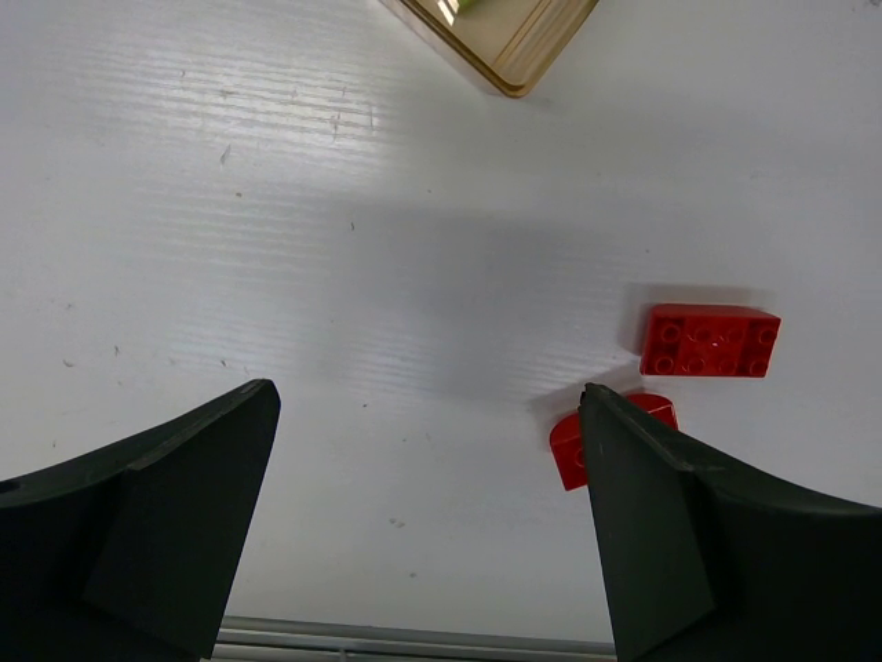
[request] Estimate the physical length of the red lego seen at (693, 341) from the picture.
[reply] 62mm
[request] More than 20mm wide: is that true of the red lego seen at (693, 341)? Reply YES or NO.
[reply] YES
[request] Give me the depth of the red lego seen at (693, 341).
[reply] 257mm
